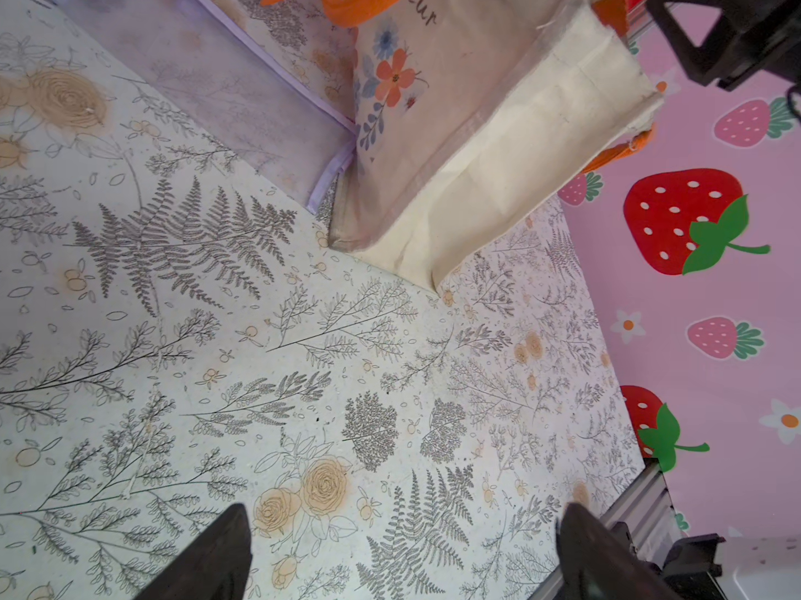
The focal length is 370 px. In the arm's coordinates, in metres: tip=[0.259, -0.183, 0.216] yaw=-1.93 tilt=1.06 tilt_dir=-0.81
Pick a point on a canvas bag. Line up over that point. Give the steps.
Canvas bag: pixel (498, 86)
Going straight down, the gripper lands at: (216, 502)
Gap right in the image: about 0.082 m
Gap up in the image: about 0.234 m
Image right, in the arm's axes = (cos(yaw), sin(yaw)) = (cos(-1.93), sin(-1.93)) = (-0.352, -0.936)
Image up, in the arm's axes = (-sin(yaw), cos(yaw)) = (0.936, -0.352)
Move = gap right * image right + gap up * image up = 0.082 * (-0.352, -0.936) + 0.234 * (0.936, -0.352) = (0.190, -0.159) m
Goal = tip + move = (0.259, -0.183) + (0.190, -0.159) = (0.449, -0.342) m
Length of the move = sqrt(0.190^2 + (-0.159)^2) = 0.248 m
Lined up to begin with (within 0.02 m)? 0.248 >= 0.02, so no
